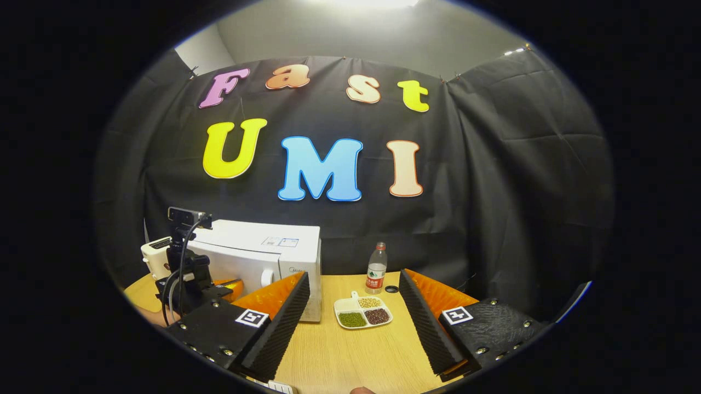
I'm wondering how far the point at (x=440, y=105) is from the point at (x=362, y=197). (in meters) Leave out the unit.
0.822
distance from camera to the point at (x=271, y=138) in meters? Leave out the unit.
0.655
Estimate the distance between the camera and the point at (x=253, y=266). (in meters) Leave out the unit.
0.299
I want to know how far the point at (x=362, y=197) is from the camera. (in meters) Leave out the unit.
0.725
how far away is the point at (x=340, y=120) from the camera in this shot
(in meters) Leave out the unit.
0.720
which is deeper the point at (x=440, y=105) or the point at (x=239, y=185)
point at (x=440, y=105)
